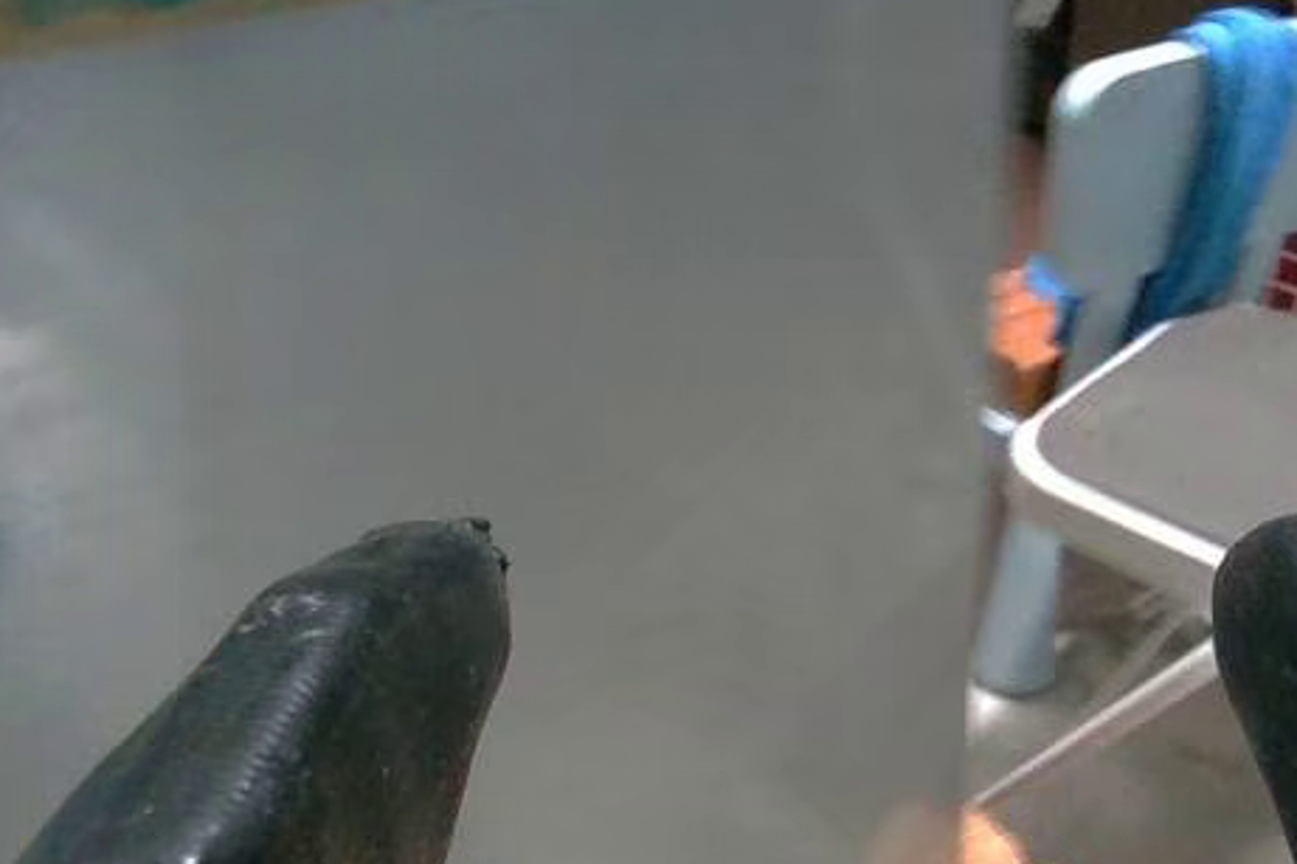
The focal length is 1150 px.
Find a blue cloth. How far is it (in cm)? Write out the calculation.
Location: (1250, 49)
Opposite edges: (1199, 311), (1250, 9)
Span in pixels = sqrt((1250 - 1199)^2 + (311 - 9)^2) = 306 px
Real span: about 24.9 cm
Depth = focal length * real span / span in pixels = 1150 * 24.9 / 306 = 93.6 cm
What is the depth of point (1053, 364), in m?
1.054
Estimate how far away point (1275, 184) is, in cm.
100.8
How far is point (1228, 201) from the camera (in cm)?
94.2
